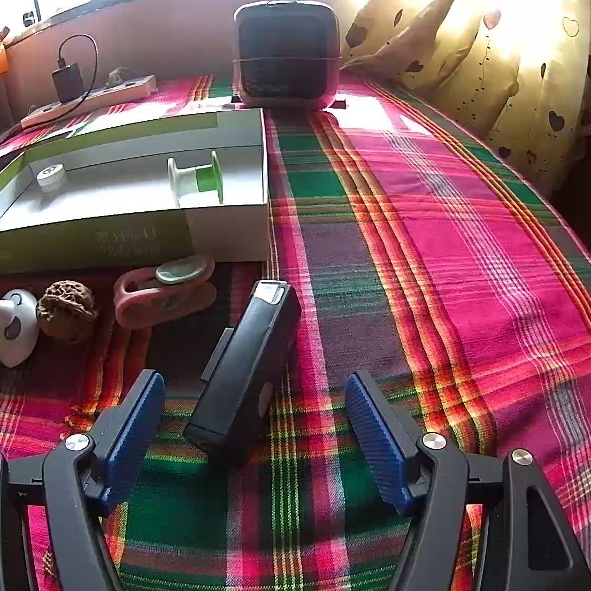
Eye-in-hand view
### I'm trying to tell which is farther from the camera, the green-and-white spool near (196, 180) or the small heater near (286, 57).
small heater

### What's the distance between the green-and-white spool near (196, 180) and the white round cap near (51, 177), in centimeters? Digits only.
14.6

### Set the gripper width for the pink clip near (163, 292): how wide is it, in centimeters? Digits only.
2.6

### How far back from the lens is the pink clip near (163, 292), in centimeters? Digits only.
13.7

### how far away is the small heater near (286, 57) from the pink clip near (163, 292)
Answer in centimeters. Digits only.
29.6

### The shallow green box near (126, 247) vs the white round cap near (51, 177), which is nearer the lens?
shallow green box

